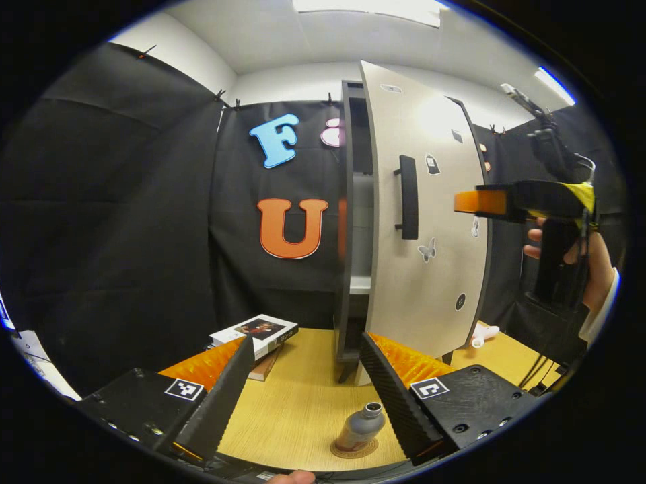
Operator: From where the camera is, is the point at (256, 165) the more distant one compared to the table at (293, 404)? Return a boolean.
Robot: true
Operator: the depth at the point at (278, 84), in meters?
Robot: 1.003 m
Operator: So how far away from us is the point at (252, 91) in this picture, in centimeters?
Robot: 100.4 cm
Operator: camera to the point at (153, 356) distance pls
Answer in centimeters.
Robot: 52.7 cm
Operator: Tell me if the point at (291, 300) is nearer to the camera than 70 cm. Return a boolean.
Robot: false
